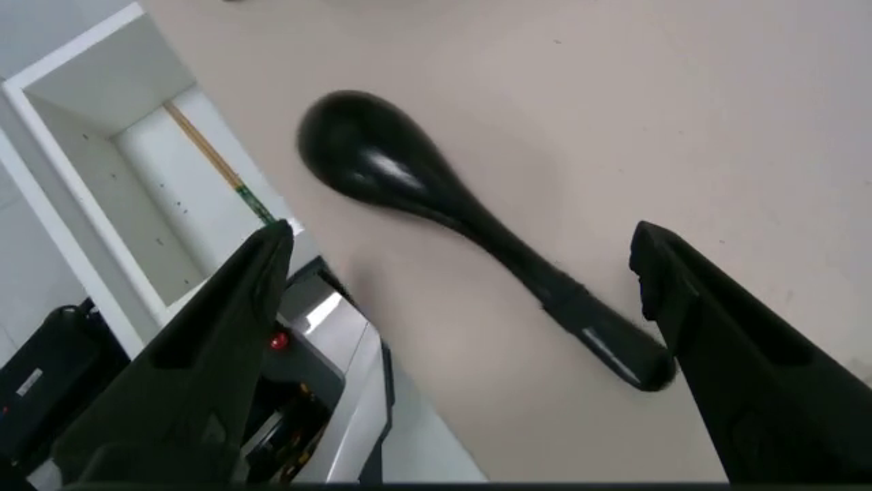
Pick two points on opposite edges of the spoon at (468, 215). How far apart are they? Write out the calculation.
Real size ≈ 15.8 cm
Opposite edges: (307, 110), (648, 334)
Size in the image = sqrt((648 - 307)^2 + (334 - 110)^2) = 408 px
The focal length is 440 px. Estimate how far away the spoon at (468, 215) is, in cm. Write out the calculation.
Depth = focal length * real size / size in the image = 440 * 15.8 / 408 = 17.0 cm
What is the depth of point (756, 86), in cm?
19.3
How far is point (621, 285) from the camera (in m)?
0.177
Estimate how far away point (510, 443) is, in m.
0.167
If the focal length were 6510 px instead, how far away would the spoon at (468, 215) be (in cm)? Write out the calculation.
Depth = focal length * real size / size in the image = 6510 * 15.8 / 408 = 252.1 cm
